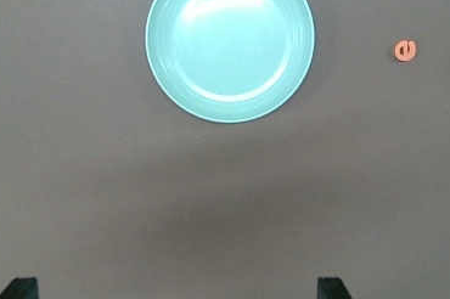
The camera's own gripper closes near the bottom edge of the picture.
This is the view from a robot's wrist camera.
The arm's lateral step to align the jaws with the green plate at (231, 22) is 3.6cm right.
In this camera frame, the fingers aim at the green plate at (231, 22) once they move up.
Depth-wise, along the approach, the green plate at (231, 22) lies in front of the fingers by 41.4cm.
